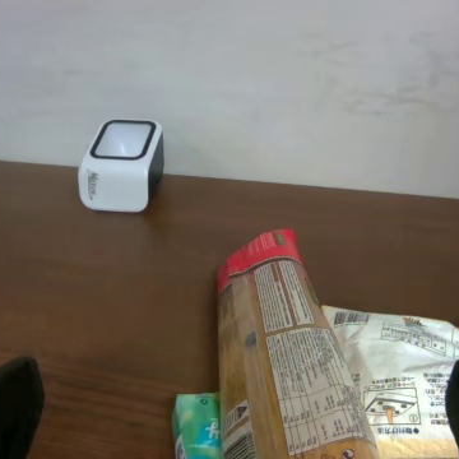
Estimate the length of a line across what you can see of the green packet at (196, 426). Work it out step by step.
Actual size ~ 2.9 cm
Edges: (172, 428), (218, 425)
Size in the image = sqrt((218 - 172)**2 + (428 - 425)**2) = 46 px
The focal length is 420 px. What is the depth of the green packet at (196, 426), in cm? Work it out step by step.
Depth = focal length * actual size / size in the image = 420 * 2.9 / 46 = 26.5 cm
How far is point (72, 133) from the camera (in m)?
0.655
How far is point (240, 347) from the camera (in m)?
0.274
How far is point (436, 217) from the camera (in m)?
0.561
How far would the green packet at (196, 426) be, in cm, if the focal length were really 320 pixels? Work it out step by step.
Depth = focal length * actual size / size in the image = 320 * 2.9 / 46 = 20.2 cm
